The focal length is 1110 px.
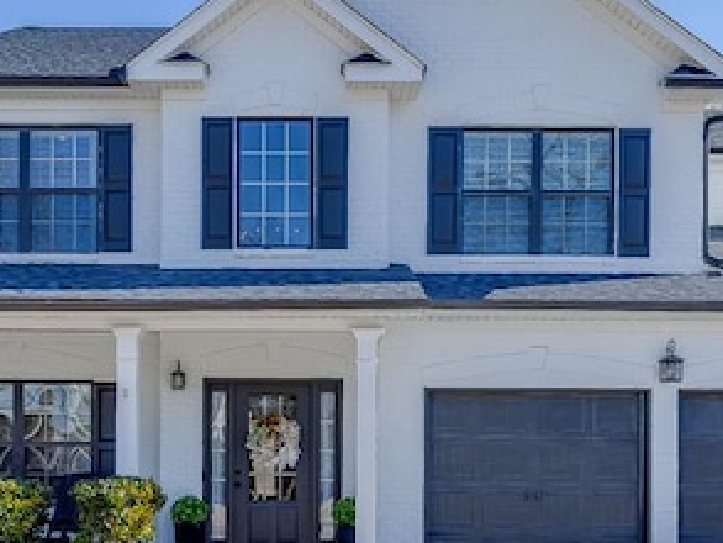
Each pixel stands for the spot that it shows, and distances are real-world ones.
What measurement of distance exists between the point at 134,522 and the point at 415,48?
245 inches

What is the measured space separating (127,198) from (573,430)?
571cm

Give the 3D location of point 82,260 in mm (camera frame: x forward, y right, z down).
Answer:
(12766, -3183, -125)

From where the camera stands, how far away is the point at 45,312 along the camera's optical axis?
37.4 feet

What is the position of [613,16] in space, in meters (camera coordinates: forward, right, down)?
(13.01, 2.94, -2.98)

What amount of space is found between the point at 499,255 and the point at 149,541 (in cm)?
507

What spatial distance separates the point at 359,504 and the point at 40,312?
381 centimetres

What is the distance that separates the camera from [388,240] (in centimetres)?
1271

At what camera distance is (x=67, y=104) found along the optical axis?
42.4 feet

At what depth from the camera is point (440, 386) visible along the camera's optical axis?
12.2m

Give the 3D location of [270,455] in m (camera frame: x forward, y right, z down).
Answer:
(12.82, -1.05, 2.12)

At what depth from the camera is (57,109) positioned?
42.5 ft

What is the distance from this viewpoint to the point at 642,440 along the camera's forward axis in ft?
40.2

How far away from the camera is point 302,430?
12867 millimetres

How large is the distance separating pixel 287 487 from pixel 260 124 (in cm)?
417

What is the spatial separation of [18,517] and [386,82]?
598 centimetres

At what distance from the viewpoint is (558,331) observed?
12.2 metres

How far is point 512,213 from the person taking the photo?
42.5ft
